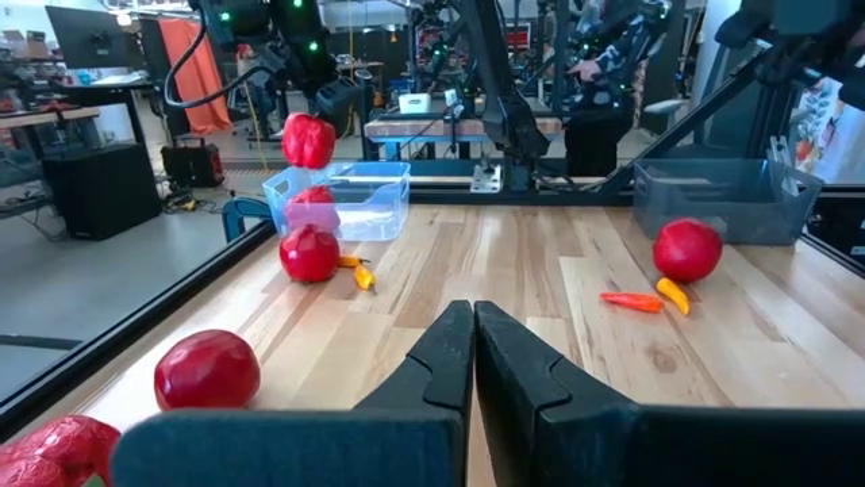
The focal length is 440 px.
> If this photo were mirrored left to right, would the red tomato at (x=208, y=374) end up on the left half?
no
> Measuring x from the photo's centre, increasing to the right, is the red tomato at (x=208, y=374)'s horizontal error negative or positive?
negative
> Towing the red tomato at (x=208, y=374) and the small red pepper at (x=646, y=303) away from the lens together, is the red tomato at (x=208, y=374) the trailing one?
yes
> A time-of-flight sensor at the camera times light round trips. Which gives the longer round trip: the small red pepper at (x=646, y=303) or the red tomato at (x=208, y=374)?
the small red pepper
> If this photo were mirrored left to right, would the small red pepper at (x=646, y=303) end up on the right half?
no
